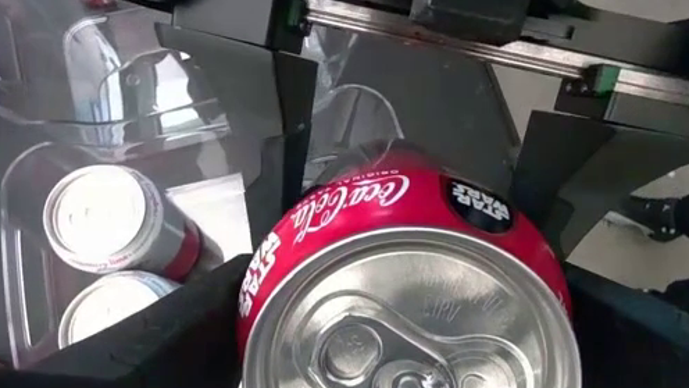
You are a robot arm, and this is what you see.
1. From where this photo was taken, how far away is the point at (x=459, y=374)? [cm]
7.4 cm
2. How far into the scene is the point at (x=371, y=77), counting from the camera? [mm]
446 mm
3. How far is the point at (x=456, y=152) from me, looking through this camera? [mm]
433 mm
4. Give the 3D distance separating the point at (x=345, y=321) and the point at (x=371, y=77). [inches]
15.6 in
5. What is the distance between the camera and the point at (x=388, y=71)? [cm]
44.9 cm
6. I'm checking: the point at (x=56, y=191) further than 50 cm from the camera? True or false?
False
